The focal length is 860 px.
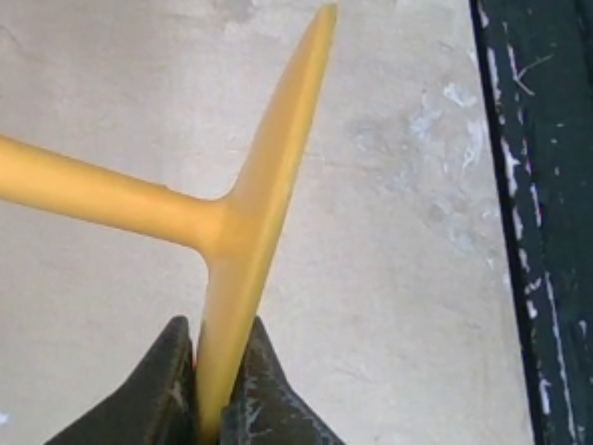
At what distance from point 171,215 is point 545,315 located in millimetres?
262

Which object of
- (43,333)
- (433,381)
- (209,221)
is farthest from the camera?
(43,333)

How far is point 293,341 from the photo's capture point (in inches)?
14.74

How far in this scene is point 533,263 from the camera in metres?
0.361

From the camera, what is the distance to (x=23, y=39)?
414 millimetres

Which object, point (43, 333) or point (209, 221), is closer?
point (209, 221)

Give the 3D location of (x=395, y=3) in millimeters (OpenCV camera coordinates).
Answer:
(44, -99, 388)

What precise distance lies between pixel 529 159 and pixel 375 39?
0.285ft

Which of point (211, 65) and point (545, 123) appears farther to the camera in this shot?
point (211, 65)

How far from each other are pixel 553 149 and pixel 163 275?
17.8 centimetres

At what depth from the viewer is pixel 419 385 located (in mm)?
364

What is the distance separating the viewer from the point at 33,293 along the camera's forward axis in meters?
0.395

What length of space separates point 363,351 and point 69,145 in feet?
0.547

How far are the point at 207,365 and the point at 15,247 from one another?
0.308 m

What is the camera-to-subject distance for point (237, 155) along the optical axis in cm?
39.0

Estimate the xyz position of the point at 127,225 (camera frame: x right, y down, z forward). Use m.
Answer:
(-0.026, 0.000, 0.130)

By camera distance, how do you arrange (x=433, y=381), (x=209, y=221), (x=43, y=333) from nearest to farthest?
(x=209, y=221) < (x=433, y=381) < (x=43, y=333)

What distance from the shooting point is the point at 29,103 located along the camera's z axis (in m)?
0.408

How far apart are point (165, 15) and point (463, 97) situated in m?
0.145

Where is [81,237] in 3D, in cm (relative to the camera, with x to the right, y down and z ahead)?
(-10.0, 0.7, 39.5)

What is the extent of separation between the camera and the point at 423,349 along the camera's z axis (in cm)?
36.6

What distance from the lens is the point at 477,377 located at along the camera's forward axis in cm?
36.1

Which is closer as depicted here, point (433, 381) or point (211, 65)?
point (433, 381)
